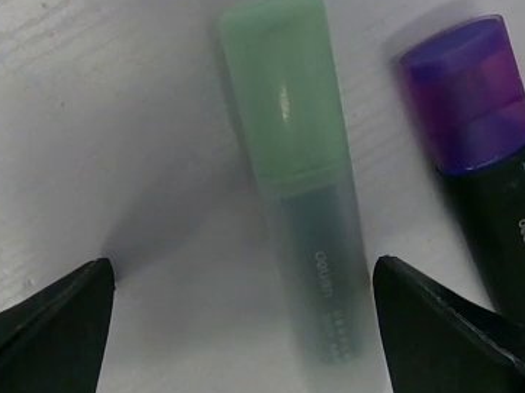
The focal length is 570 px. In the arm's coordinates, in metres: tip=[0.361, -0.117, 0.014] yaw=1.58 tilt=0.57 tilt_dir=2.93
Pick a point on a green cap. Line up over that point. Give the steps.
Green cap: at (274, 38)
Where the gripper would land: (238, 237)
Offset right in the image ≈ 0.008 m
Offset up in the image ≈ 0.054 m
Image right, in the arm's axes = (cos(yaw), sin(yaw)) = (cos(1.58), sin(1.58)) = (-0.009, 1.000)
Image up, in the arm's axes = (-sin(yaw), cos(yaw)) = (-1.000, -0.009)
Move = offset right × image right + offset up × image up = 0.008 × (-0.009, 1.000) + 0.054 × (-1.000, -0.009) = (-0.054, 0.008) m
Goal = tip + move = (0.361, -0.117) + (-0.054, 0.008) = (0.307, -0.109) m
Length of the move = √((-0.054)² + 0.008²) = 0.055 m
Lined up before the move (within 0.02 m)? 0.055 ≥ 0.02, so no
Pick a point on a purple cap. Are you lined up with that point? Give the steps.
Purple cap: at (461, 79)
Where the gripper would land: (238, 237)
Offset right in the image ≈ 0.052 m
Offset up in the image ≈ 0.045 m
Image right, in the arm's axes = (cos(yaw), sin(yaw)) = (cos(1.58), sin(1.58)) = (-0.009, 1.000)
Image up, in the arm's axes = (-sin(yaw), cos(yaw)) = (-1.000, -0.009)
Move = offset right × image right + offset up × image up = 0.052 × (-0.009, 1.000) + 0.045 × (-1.000, -0.009) = (-0.045, 0.052) m
Goal = tip + move = (0.361, -0.117) + (-0.045, 0.052) = (0.316, -0.065) m
Length of the move = √((-0.045)² + 0.052²) = 0.069 m
Lined up (within 0.02 m)? 0.069 ≥ 0.02, so no
